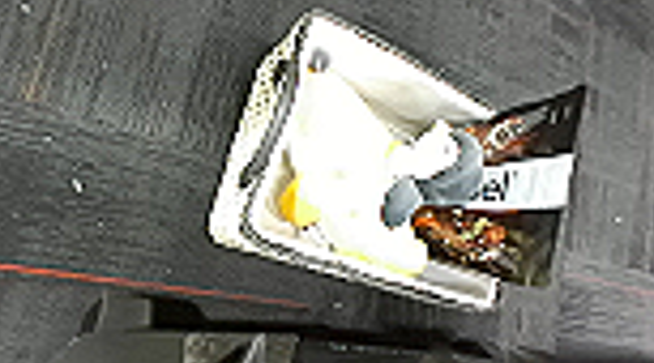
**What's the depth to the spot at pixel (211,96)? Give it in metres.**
Close to 0.555 m.

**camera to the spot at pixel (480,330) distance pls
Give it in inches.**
I'd say 30.4 in.

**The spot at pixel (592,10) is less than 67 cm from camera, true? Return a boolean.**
False

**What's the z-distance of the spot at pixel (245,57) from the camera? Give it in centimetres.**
About 58.6 cm from the camera.

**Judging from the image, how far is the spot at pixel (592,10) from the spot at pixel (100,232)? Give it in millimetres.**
I'd say 1250 mm.

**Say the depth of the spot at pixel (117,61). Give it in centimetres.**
Close to 49.9 cm.

